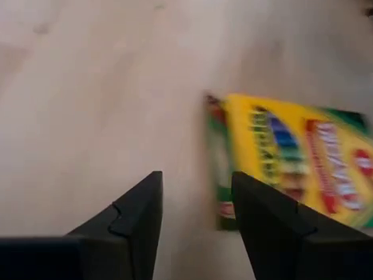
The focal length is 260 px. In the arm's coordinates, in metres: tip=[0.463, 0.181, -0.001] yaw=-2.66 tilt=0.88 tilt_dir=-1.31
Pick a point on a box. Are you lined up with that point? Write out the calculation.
Box: pixel (301, 167)
Spot straight below the gripper: (192, 191)
Offset right in the picture ≈ 0.056 m
Offset up in the picture ≈ 0.014 m
Picture right, in the arm's axes = (cos(yaw), sin(yaw)) = (cos(-2.66), sin(-2.66)) = (-0.886, -0.463)
Picture up, in the arm's axes = (-sin(yaw), cos(yaw)) = (0.463, -0.886)
Move = offset right × picture right + offset up × picture up = 0.056 × (-0.886, -0.463) + 0.014 × (0.463, -0.886) = (-0.043, -0.038) m
New position = tip + move = (0.463, 0.181) + (-0.043, -0.038) = (0.420, 0.143) m
Length of the move = √((-0.043)² + (-0.038)²) = 0.057 m
Lined up (within 0.02 m)? 0.057 ≥ 0.02, so no
